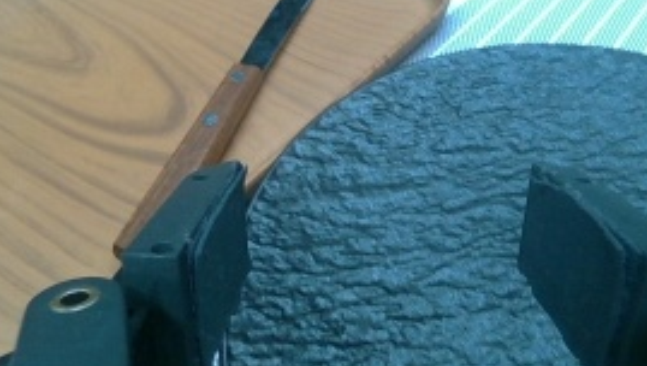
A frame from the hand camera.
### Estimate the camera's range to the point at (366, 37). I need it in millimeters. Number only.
244

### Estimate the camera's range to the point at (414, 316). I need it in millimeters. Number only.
143

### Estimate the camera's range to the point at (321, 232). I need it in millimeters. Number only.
157

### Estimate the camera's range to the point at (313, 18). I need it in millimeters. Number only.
257

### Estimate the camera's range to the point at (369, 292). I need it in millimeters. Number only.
147

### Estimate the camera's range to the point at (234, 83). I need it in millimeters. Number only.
214

